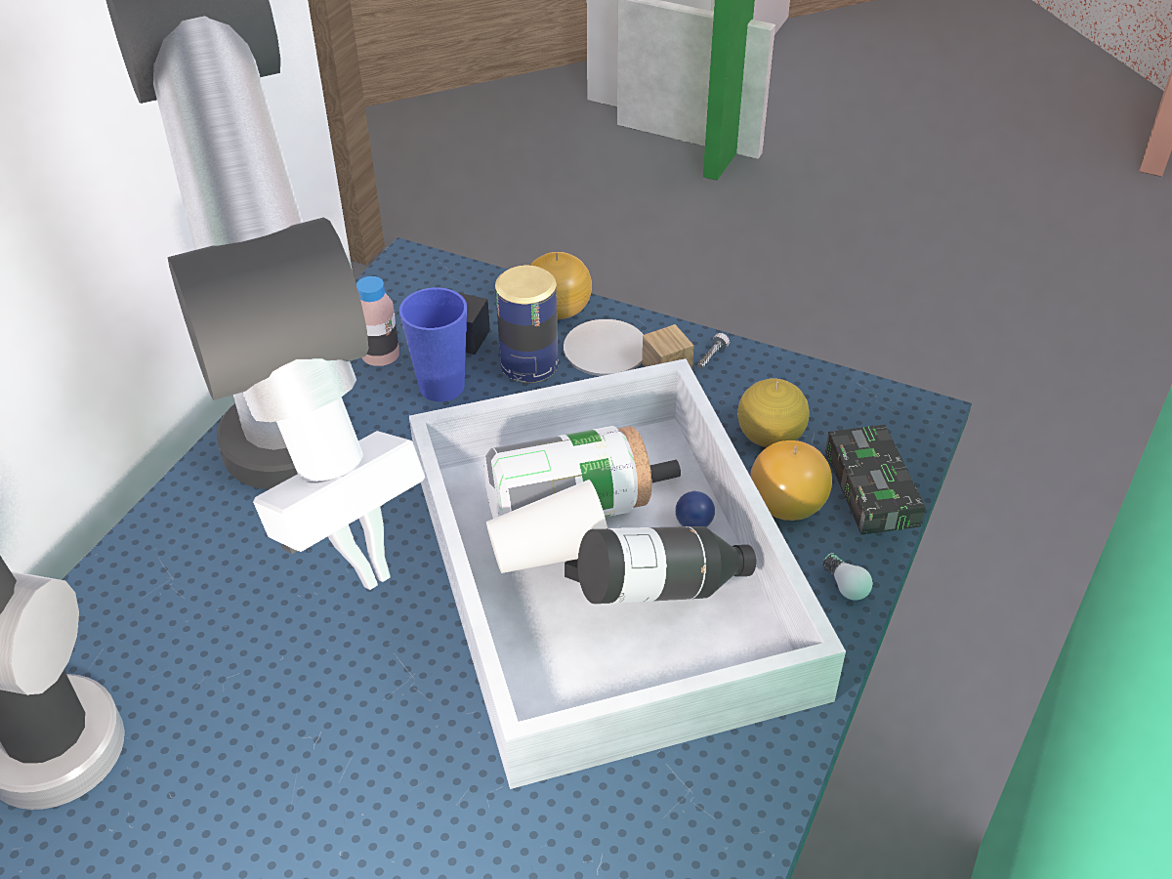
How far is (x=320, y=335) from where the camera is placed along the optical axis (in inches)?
34.69

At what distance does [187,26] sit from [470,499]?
553 mm

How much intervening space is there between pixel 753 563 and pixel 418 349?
43.6cm

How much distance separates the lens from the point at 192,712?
115.8cm

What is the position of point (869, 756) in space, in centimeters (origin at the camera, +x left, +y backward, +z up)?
(-46.0, -210.3, -51.4)

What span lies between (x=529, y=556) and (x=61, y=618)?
40.0 cm

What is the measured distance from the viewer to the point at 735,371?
4.860ft

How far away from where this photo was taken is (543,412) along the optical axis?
135.6 cm

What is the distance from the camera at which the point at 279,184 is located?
3.043ft

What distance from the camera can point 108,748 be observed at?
110.2 cm

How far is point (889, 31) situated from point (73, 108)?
3116mm

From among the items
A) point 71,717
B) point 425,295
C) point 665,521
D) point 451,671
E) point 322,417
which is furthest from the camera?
point 425,295

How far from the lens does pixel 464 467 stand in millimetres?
1371

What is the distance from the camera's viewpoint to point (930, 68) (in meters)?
3.701

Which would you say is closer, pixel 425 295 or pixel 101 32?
pixel 101 32

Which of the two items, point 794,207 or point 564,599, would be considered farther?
point 794,207

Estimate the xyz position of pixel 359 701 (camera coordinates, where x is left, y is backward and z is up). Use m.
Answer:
(0.203, -1.165, -0.236)
